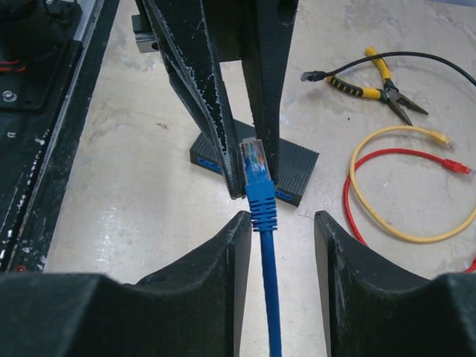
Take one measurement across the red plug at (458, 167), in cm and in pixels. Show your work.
Actual size ≈ 4.1 cm
Edges: (442, 162), (472, 172)
Size in the image = √((472 − 442)² + (172 − 162)²) = 32 px
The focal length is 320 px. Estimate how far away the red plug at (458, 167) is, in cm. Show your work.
Distance from the camera = focal length × actual size / size in the image = 320 × 4.1 / 32 = 41.0 cm
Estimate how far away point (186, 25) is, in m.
0.115
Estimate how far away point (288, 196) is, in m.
0.370
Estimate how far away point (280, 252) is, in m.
0.356
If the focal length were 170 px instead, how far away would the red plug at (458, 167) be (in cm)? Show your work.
Distance from the camera = focal length × actual size / size in the image = 170 × 4.1 / 32 = 21.8 cm
